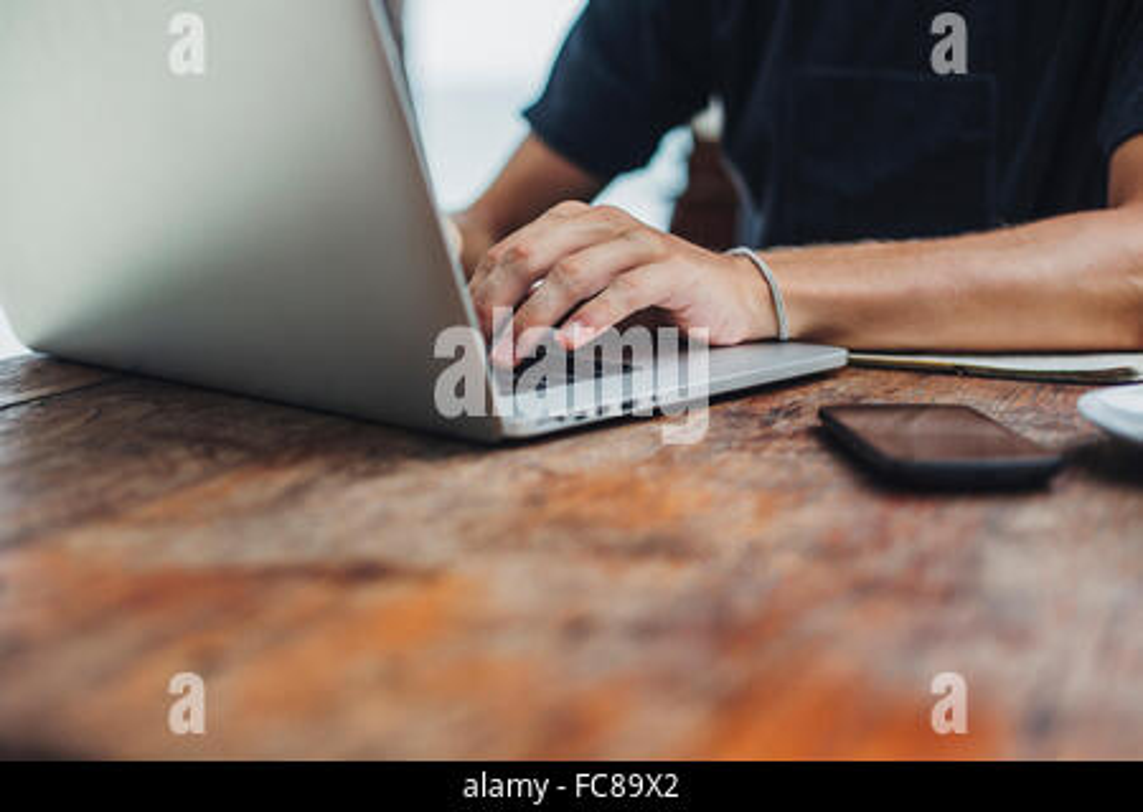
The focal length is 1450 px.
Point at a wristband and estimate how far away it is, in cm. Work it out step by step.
Pixel: (773, 290)
Edges: (748, 249), (788, 338)
Span in the image = √((788 − 748)² + (338 − 249)²) = 98 px
Physical span ≈ 5.8 cm
Depth = focal length × physical span ÷ span in the image = 1450 × 5.8 ÷ 98 = 85.8 cm
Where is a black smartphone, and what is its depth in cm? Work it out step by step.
Pixel: (941, 447)
Edges: (821, 419), (1060, 468)
Span in the image = √((1060 − 821)² + (468 − 419)²) = 244 px
Physical span ≈ 10.3 cm
Depth = focal length × physical span ÷ span in the image = 1450 × 10.3 ÷ 244 = 61.2 cm
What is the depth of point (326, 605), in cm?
51.3
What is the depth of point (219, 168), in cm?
67.6
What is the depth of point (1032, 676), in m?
0.479
